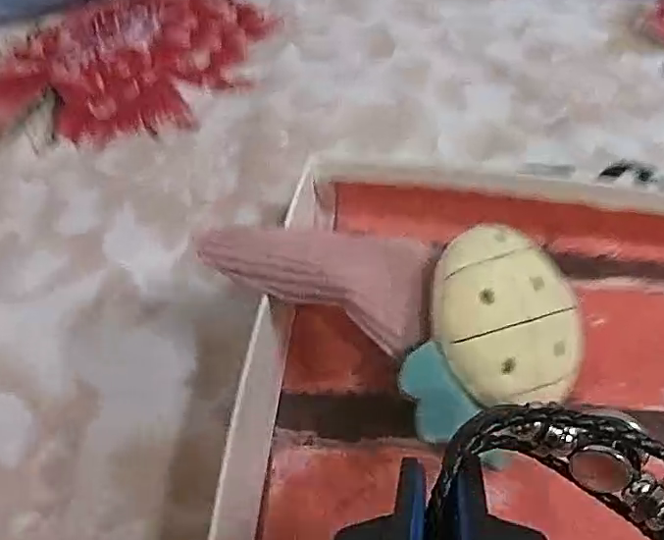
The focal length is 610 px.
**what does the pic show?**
A wrist camera view looks down at a box on a flower-patterned surface, with a toy-like pink, yellow and teal item and a beaded braided band at it.

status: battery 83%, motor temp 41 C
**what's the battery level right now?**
The battery is at 83%.

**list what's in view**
A shallow box with a red interior and white rim, a pale yellow spotted oval piece with pink and teal parts, a black braided band with silver beads, dark gripper fingers and a floral-patterned surface.

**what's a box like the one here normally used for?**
It's normally used to hold or store small items.

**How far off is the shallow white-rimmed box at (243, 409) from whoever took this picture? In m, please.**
Approximately 0.169 m.

